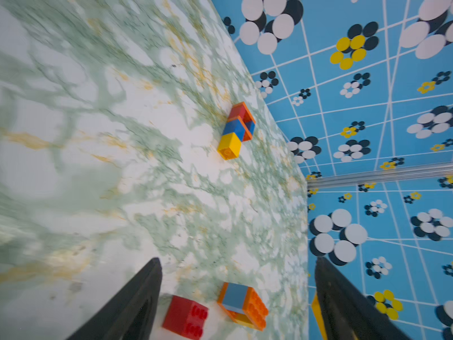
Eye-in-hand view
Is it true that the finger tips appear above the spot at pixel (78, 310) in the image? Yes.
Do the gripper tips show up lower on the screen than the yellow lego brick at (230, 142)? Yes.
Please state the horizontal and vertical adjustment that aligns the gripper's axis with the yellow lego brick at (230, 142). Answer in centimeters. Move the gripper 0.8 centimetres left and 5.3 centimetres down.
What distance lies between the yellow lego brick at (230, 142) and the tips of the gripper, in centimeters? About 29.3 centimetres straight-line.
